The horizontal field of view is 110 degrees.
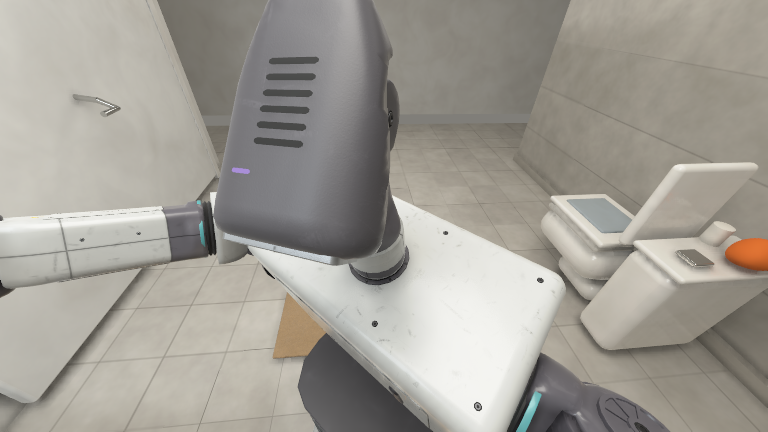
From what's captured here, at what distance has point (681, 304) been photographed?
1.171 meters

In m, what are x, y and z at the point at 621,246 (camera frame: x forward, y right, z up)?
(1.460, 1.279, -0.164)

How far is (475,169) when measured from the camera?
3.007m

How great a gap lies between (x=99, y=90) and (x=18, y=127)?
489mm

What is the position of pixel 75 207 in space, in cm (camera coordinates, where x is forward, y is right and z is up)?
(134.7, -153.2, 4.2)

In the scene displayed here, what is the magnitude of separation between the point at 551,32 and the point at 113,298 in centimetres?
557.6

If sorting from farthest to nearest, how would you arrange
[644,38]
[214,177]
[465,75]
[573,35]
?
[465,75], [214,177], [573,35], [644,38]

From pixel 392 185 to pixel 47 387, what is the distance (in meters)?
2.420

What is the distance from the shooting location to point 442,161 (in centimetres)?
314.2

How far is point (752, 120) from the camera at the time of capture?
4.220 feet

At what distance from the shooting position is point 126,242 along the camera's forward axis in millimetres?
350

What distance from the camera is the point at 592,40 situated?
6.989 ft

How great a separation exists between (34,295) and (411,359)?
1800 millimetres

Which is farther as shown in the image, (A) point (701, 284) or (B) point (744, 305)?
(B) point (744, 305)

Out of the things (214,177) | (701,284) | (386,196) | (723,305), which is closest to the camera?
(386,196)

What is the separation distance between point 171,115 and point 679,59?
3.370 meters

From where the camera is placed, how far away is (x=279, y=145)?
0.419ft

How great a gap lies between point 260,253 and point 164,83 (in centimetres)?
245.3

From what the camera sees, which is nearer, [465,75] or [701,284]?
[701,284]

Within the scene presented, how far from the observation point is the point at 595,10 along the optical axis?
2.094 meters

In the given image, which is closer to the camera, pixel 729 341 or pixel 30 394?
pixel 30 394

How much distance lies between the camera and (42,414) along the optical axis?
116.4 centimetres

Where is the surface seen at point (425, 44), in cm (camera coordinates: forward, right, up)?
(387.2, 59.2, 244.8)
